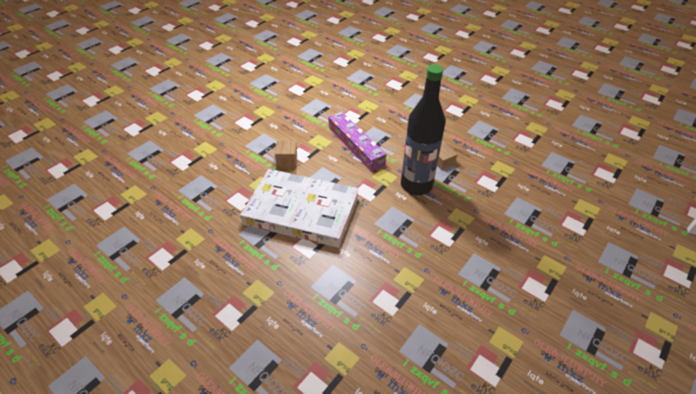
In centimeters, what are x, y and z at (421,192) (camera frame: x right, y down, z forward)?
(16.6, -1.0, 104.4)

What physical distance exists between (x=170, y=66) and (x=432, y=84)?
0.921 m

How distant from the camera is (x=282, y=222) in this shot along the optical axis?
0.953 meters

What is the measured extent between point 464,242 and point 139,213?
27.66 inches

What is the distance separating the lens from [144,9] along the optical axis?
66.94 inches

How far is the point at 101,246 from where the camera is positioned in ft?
3.093

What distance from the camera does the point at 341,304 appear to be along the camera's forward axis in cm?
85.4

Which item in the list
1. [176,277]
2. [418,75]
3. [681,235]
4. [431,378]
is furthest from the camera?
[418,75]

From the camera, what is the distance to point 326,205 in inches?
38.79

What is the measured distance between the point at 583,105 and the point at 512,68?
247 mm

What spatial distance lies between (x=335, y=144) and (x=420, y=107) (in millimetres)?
321

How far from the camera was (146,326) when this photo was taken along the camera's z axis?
32.32 inches

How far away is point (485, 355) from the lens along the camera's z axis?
0.789 metres

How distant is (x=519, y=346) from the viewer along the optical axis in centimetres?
79.9

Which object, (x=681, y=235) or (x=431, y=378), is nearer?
(x=431, y=378)

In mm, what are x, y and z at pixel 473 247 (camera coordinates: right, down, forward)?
(258, 104, 948)

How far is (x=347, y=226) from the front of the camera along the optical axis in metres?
0.985

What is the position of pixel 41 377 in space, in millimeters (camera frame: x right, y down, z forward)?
(-503, 296, 757)

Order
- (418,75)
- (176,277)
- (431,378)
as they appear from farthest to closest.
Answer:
(418,75)
(176,277)
(431,378)

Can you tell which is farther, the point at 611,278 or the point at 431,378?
the point at 611,278

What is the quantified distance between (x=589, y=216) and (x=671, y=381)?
0.362m

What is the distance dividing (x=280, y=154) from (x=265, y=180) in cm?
7.7
